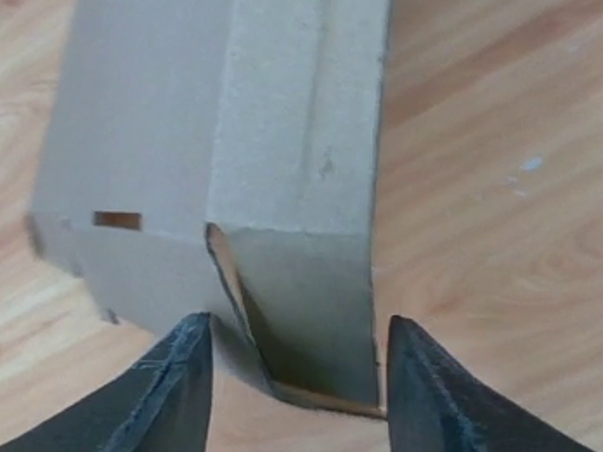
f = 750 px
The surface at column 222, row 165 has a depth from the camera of 0.14 meters.
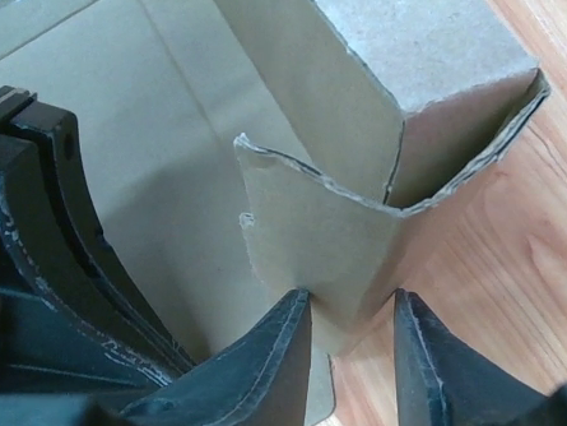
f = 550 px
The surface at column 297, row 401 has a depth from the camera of 0.13 meters.
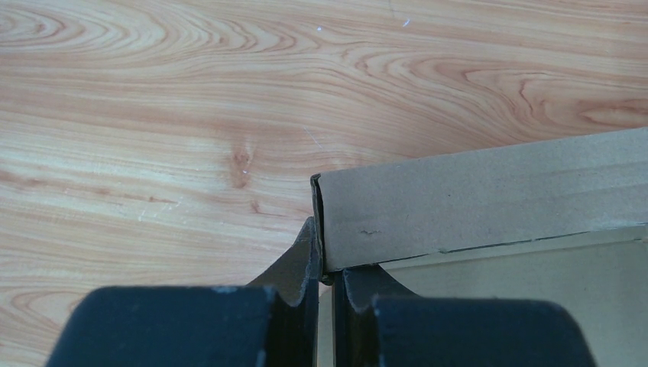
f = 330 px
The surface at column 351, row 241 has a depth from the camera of 0.10 meters.
